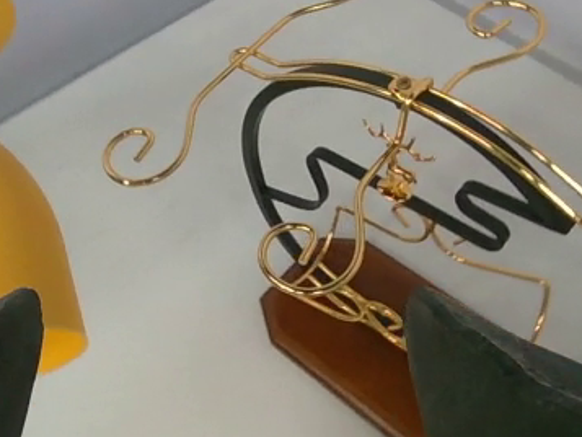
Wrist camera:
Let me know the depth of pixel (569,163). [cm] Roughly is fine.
69
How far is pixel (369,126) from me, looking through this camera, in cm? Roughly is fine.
73
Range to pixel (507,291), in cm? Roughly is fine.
61
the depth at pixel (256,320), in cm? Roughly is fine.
59
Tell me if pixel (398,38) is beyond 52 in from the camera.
No
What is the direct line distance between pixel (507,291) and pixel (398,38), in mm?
362
